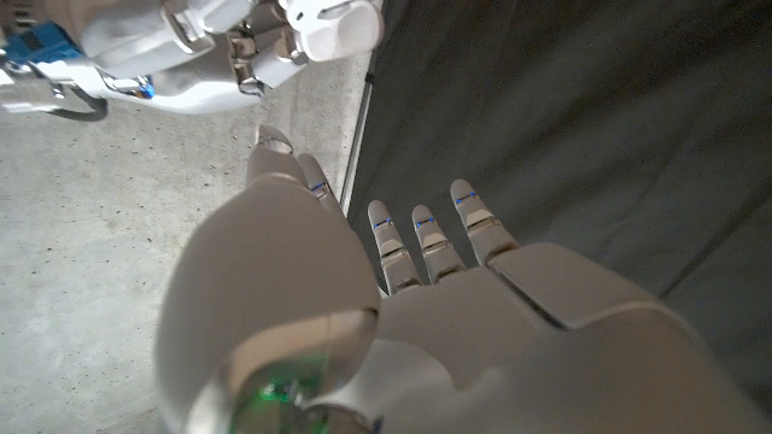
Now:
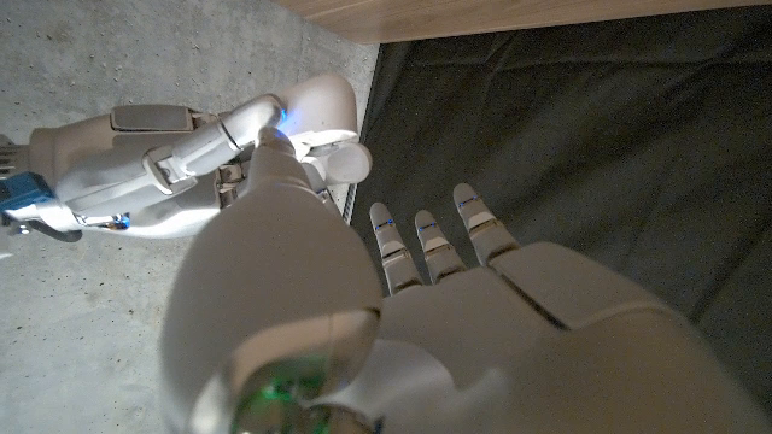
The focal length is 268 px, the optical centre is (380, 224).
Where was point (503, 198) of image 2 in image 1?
[520, 135]
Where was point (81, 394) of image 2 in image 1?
[115, 310]
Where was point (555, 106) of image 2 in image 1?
[589, 26]
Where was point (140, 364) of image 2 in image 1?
[164, 287]
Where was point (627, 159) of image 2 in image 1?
[662, 89]
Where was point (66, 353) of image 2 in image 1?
[96, 274]
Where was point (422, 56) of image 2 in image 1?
out of view
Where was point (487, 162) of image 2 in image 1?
[506, 94]
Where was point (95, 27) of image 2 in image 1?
out of view
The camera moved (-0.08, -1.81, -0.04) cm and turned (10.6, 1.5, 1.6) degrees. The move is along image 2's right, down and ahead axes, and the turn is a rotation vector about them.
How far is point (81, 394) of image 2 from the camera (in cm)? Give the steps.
Same point in image 1: (115, 310)
Lens distortion: small, but non-square pixels can throw off triangulation
Depth by eye: about 64.8 cm
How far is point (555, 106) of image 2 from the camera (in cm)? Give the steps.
Same point in image 1: (589, 26)
Lens distortion: small, but non-square pixels can throw off triangulation
Depth by eye: about 44.9 cm
